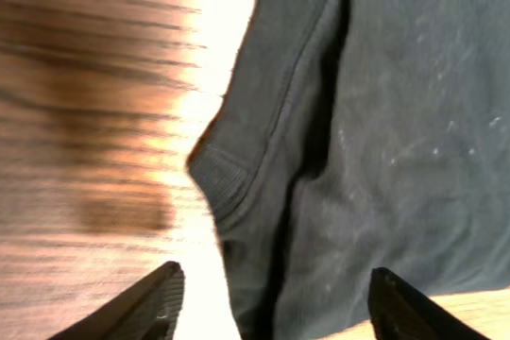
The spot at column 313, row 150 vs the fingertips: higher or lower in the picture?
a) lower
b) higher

b

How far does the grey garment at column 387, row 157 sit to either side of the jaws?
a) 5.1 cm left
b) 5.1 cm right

b

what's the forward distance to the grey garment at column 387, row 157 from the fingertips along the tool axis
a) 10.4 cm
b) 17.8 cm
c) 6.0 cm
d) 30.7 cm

c

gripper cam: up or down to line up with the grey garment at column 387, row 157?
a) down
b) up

b

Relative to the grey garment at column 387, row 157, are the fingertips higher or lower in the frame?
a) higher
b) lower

b

